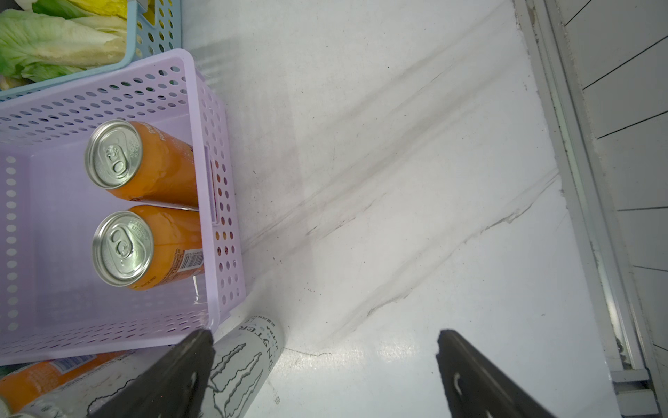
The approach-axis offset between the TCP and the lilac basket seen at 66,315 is 15.2 centimetres.
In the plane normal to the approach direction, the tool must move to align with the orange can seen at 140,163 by 14.9 centimetres to the left and 3.5 centimetres up.
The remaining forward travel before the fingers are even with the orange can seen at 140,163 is 11.8 centimetres.
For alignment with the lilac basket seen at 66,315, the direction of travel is left.
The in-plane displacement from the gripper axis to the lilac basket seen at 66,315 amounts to 34.6 centimetres to the left and 16.8 centimetres down.
